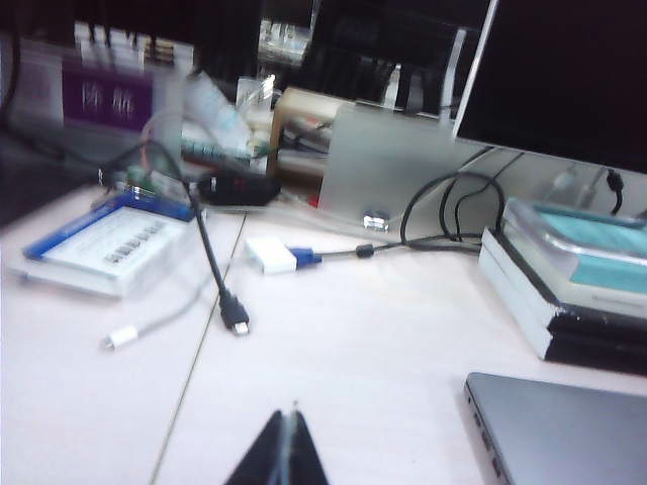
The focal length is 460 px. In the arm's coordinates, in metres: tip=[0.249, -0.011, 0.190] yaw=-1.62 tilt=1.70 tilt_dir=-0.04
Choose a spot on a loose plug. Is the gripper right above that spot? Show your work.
Loose plug: at (235, 322)
Spot straight below the gripper: below the image
Offset right in the image ≈ -0.051 m
Offset up in the image ≈ 0.263 m
Image right, in the arm's axes = (cos(yaw), sin(yaw)) = (cos(-1.62), sin(-1.62)) = (-0.049, -0.999)
Image up, in the arm's axes = (-sin(yaw), cos(yaw)) = (0.999, -0.049)
Move = offset right × image right + offset up × image up = -0.051 × (-0.049, -0.999) + 0.263 × (0.999, -0.049) = (0.265, 0.038) m
Target = tip + move = (0.249, -0.011) + (0.265, 0.038) = (0.514, 0.027) m
Distance to move = √(0.265² + 0.038²) = 0.268 m
Lined up (within 0.02 m)? 0.268 ≥ 0.02, so no
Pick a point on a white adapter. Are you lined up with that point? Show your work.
White adapter: at (272, 255)
Spot straight below the gripper: below the image
Offset right in the image ≈ -0.036 m
Offset up in the image ≈ 0.389 m
Image right, in the arm's axes = (cos(yaw), sin(yaw)) = (cos(-1.62), sin(-1.62)) = (-0.049, -0.999)
Image up, in the arm's axes = (-sin(yaw), cos(yaw)) = (0.999, -0.049)
Move = offset right × image right + offset up × image up = -0.036 × (-0.049, -0.999) + 0.389 × (0.999, -0.049) = (0.390, 0.017) m
Target = tip + move = (0.249, -0.011) + (0.390, 0.017) = (0.639, 0.006) m
Distance to move = √(0.390² + 0.017²) = 0.390 m
Lined up (within 0.02 m)? 0.390 ≥ 0.02, so no
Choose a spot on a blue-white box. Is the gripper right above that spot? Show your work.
Blue-white box: at (110, 243)
Spot straight below the gripper: below the image
Offset right in the image ≈ -0.185 m
Offset up in the image ≈ 0.334 m
Image right, in the arm's axes = (cos(yaw), sin(yaw)) = (cos(-1.62), sin(-1.62)) = (-0.049, -0.999)
Image up, in the arm's axes = (-sin(yaw), cos(yaw)) = (0.999, -0.049)
Move = offset right × image right + offset up × image up = -0.185 × (-0.049, -0.999) + 0.334 × (0.999, -0.049) = (0.343, 0.168) m
Target = tip + move = (0.249, -0.011) + (0.343, 0.168) = (0.592, 0.157) m
Distance to move = √(0.343² + 0.168²) = 0.382 m
Lined up (within 0.02 m)? 0.382 ≥ 0.02, so no
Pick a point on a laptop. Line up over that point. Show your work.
Laptop: at (566, 423)
Spot straight below the gripper: below the image
Offset right in the image ≈ 0.215 m
Offset up in the image ≈ 0.203 m
Image right, in the arm's axes = (cos(yaw), sin(yaw)) = (cos(-1.62), sin(-1.62)) = (-0.049, -0.999)
Image up, in the arm's axes = (-sin(yaw), cos(yaw)) = (0.999, -0.049)
Move = offset right × image right + offset up × image up = 0.215 × (-0.049, -0.999) + 0.203 × (0.999, -0.049) = (0.192, -0.225) m
Target = tip + move = (0.249, -0.011) + (0.192, -0.225) = (0.441, -0.236) m
Distance to move = √(0.192² + (-0.225)²) = 0.296 m
Already lined up (within 0.02 m)? 0.296 ≥ 0.02, so no
